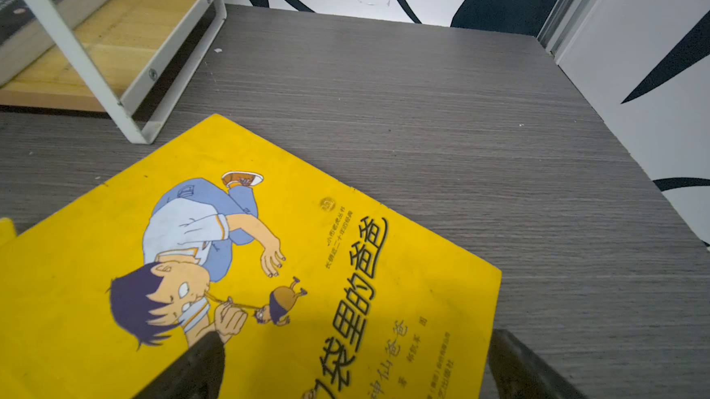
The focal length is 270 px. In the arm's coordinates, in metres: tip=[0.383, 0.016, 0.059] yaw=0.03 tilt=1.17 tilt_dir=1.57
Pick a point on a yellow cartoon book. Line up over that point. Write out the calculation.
Yellow cartoon book: at (281, 236)
Going straight down, the gripper lands at: (350, 363)
Gap right in the picture: about -0.038 m
Gap up in the picture: about 0.056 m
Picture right, in the arm's axes = (cos(yaw), sin(yaw)) = (cos(0.03), sin(0.03)) = (1.000, 0.030)
Picture up, in the arm's axes = (-sin(yaw), cos(yaw)) = (-0.030, 1.000)
Move = gap right * picture right + gap up * picture up = -0.038 * (1.000, 0.030) + 0.056 * (-0.030, 1.000) = (-0.040, 0.055) m
Goal = tip + move = (0.383, 0.016) + (-0.040, 0.055) = (0.343, 0.071) m
Distance to move = sqrt((-0.040)^2 + 0.055^2) = 0.068 m
Lined up before the move (within 0.02 m)? 0.068 >= 0.02, so no
